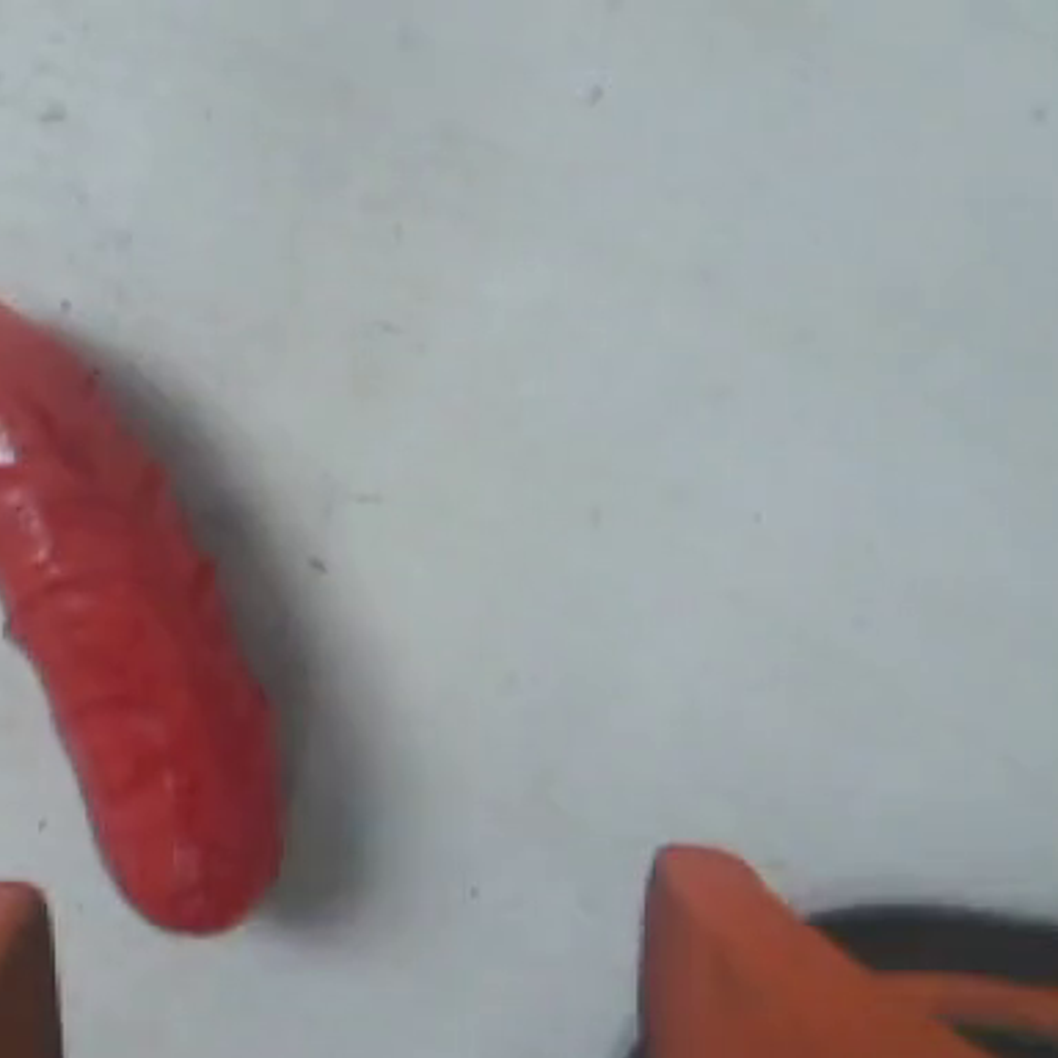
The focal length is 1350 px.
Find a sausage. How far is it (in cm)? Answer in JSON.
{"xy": [1, 420], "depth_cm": 16.7}
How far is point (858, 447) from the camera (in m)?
0.184
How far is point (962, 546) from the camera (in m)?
0.183
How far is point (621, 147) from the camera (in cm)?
18.7
